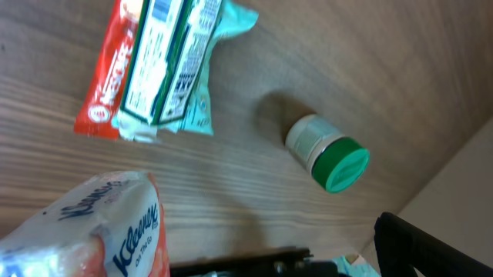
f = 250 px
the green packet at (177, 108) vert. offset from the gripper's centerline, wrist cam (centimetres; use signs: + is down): -1.7
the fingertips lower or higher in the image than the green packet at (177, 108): lower
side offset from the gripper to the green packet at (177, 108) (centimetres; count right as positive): -4.6
